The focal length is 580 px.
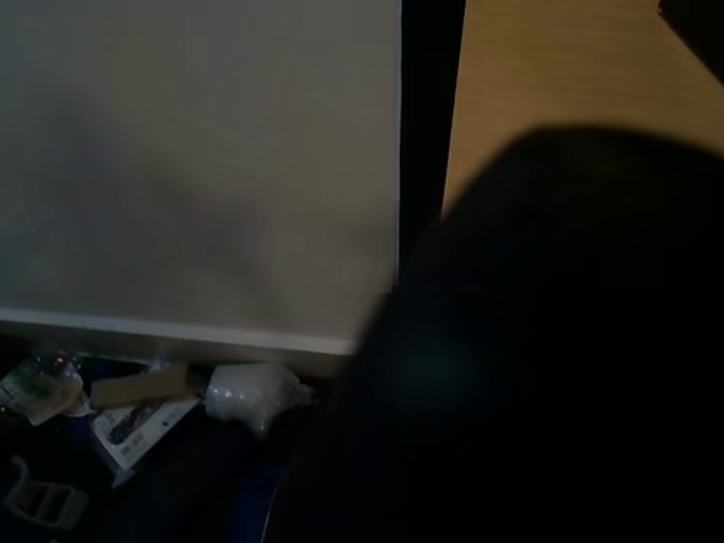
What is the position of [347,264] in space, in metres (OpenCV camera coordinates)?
(-0.013, -0.006, 0.510)

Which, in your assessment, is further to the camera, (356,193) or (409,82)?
(356,193)

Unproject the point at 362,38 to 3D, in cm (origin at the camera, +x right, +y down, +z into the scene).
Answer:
(0.0, -12.9, 32.2)

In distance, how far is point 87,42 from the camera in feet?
1.145

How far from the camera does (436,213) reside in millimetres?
424

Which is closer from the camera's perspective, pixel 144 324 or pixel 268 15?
pixel 268 15

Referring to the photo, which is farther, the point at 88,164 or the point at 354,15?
the point at 88,164

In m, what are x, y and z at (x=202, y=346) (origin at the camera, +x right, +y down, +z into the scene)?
(-0.179, 0.084, 0.661)

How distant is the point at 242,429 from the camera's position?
0.646 meters

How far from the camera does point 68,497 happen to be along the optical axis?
62.3cm

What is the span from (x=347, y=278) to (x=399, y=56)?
0.802ft

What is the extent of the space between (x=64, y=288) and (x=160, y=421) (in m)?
0.176

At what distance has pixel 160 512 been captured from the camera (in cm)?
61.0

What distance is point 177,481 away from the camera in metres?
0.625

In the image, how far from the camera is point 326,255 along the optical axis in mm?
503

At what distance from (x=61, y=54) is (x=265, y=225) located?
0.184 meters

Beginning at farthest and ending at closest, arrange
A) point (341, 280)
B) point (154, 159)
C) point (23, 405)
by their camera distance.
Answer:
point (23, 405), point (341, 280), point (154, 159)

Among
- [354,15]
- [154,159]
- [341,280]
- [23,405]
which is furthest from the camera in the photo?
[23,405]

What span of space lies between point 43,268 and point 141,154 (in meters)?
0.233

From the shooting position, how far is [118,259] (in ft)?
1.806

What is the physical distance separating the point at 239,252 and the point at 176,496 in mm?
284

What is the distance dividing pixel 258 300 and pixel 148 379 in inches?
7.34

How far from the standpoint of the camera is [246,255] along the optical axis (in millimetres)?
516
